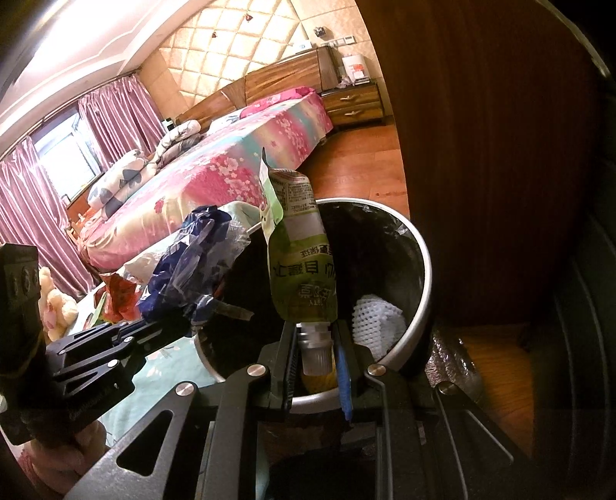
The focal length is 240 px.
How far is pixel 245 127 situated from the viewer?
111.0 cm

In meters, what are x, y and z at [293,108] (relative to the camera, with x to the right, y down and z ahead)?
(-0.117, -1.047, 1.365)

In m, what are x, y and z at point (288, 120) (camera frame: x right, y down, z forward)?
(-0.138, -0.883, 1.284)

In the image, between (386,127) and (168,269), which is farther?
(386,127)

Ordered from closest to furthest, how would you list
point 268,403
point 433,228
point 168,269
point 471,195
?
point 268,403, point 168,269, point 471,195, point 433,228

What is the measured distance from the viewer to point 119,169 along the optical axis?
122.3 cm

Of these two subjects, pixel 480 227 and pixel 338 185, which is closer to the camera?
pixel 480 227

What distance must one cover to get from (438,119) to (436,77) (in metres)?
0.056

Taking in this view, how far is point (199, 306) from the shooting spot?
0.139m

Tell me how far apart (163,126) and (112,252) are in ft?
7.522

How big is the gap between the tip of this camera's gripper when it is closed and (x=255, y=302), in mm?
119

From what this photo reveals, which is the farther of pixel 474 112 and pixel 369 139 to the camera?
pixel 369 139

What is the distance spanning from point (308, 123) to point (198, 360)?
66.27 inches

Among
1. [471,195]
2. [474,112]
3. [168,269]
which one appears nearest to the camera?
[168,269]

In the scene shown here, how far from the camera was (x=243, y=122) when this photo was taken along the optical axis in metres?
1.426

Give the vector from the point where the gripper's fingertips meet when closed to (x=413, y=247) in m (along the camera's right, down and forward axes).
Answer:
(0.075, -0.049, 0.038)

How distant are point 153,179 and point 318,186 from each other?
43.18 inches

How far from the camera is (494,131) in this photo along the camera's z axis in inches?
8.14

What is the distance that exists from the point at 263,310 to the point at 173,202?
663 mm

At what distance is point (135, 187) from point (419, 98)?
185.8 centimetres

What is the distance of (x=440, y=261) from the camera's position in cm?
38.1

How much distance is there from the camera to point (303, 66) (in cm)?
164.6

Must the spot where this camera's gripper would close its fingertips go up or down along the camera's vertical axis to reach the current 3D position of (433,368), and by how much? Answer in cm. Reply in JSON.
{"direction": "down", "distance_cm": 13.6}

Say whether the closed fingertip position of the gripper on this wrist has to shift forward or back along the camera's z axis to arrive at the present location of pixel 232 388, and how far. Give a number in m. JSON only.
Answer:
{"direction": "back", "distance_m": 0.063}

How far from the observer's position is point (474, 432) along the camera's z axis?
0.044 meters

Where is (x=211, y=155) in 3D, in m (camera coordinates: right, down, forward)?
(-0.412, -0.448, 0.860)

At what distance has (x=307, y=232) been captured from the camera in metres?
0.122
